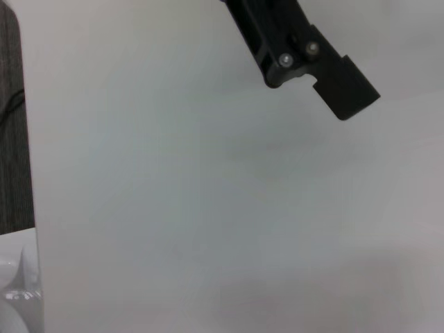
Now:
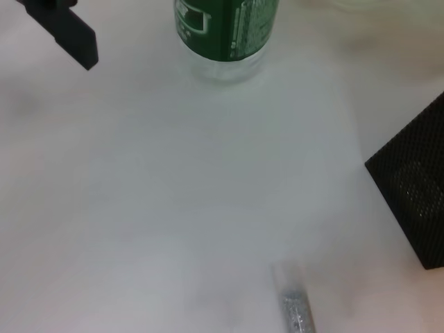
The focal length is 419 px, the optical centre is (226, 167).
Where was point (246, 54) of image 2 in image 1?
out of view
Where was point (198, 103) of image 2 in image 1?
out of view
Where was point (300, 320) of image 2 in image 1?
out of view
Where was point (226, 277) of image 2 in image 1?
out of view
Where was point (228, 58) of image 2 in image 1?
out of view
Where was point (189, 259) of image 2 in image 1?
out of view
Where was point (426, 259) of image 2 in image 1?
out of view
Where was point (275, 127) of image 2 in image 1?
out of view
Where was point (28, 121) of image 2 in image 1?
[286, 89]
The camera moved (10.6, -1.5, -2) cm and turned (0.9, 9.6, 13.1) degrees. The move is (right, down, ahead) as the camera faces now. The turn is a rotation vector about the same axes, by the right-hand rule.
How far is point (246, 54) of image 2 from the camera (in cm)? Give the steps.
Match in image 1: out of view, so can't triangulate
Depth by eye ≈ 24.3 cm
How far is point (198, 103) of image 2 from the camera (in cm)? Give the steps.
Match in image 1: out of view, so can't triangulate
Depth by eye ≈ 27.1 cm
